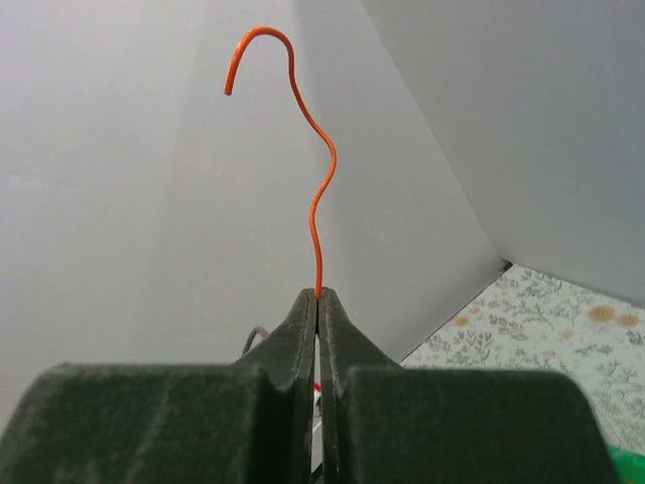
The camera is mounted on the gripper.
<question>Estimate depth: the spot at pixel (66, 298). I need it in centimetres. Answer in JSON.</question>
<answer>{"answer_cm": 67.9}</answer>
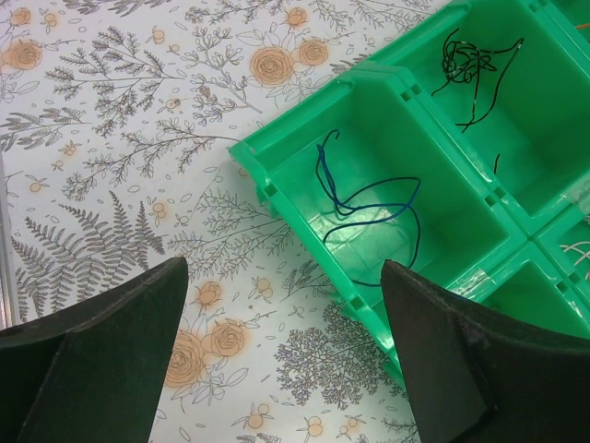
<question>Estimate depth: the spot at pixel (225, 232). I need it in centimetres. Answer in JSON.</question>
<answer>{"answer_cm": 30.4}</answer>
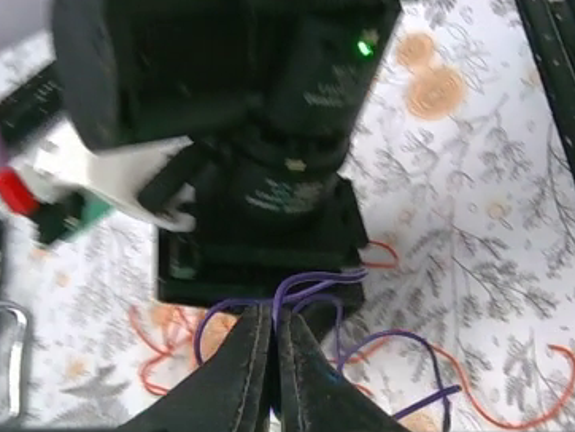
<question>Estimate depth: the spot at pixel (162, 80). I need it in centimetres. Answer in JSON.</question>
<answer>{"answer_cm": 18.8}</answer>
